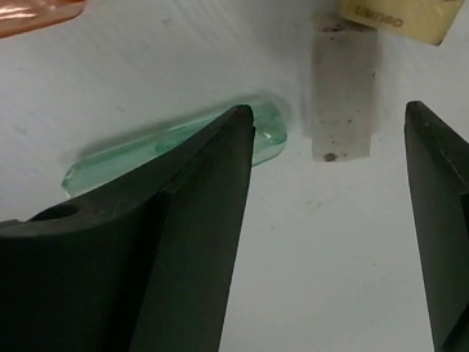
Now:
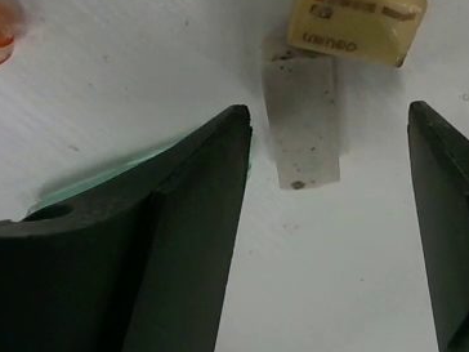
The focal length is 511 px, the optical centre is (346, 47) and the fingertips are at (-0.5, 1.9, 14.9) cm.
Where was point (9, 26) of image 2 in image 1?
out of view
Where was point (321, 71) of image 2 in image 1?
[366, 45]
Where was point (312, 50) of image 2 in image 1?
[361, 24]
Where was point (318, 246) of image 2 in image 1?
[341, 224]
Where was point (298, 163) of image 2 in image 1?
[333, 134]
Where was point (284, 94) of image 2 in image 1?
[329, 66]
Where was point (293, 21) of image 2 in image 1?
out of view
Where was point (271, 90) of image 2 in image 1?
[318, 61]
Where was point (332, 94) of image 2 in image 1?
[374, 68]
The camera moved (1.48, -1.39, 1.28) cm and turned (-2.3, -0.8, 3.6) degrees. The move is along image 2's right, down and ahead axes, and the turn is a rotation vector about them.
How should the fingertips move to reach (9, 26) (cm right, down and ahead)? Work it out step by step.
Same point in image 1: out of view, so can't triangulate
Depth by eye ~ 13.5 cm
Right of the camera = (x - centre x) * depth / focal length = (9 - 346) * 13.5 / 511 = -8.9 cm
Down from the camera = (y - centre y) * depth / focal length = (26 - 47) * 13.5 / 511 = -0.6 cm
Offset = (right, down, depth) - fingertips = (-8.9, -0.6, 13.5) - (-0.5, 1.9, 14.9) = (-8.4, -2.5, -1.4) cm
Between the fingers? no
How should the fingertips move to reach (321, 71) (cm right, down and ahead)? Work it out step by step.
Same point in image 1: (366, 45)
Lens distortion: small
With the camera's turn undone = (366, 45) rotated by (2.3, 0.8, -3.6) degrees = (372, 23)
Disparity in x = 372 - 321 = 51 px
Pixels from centre = 372 - 346 = 26 px
Depth = (focal length * move right - pixels from centre * move ahead) / disparity = (511 * 1.48 - 26 * 1.28) / 51 = (756.28 - 33.28) / 51 = 723 / 51 = 14.2 cm
Right of the camera = (x - centre x) * depth / focal length = (321 - 346) * 14.2 / 511 = -0.7 cm
Down from the camera = (y - centre y) * depth / focal length = (71 - 47) * 14.2 / 511 = 0.7 cm
Offset = (right, down, depth) - fingertips = (-0.7, 0.7, 14.2) - (-0.5, 1.9, 14.9) = (-0.2, -1.2, -0.7) cm
Between the fingers? maybe
